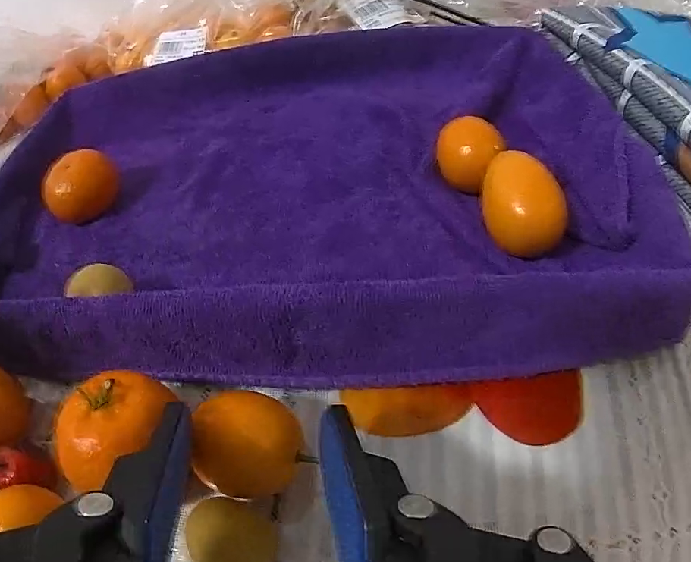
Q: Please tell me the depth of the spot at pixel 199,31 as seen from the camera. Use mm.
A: 321 millimetres.
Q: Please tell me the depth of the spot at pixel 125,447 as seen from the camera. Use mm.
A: 107 millimetres.
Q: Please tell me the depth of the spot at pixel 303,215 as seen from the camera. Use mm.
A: 201 millimetres.
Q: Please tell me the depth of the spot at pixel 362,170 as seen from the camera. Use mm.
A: 215 millimetres.
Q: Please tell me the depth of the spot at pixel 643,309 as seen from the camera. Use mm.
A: 126 millimetres.
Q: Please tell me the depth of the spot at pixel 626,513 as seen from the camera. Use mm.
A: 111 millimetres.
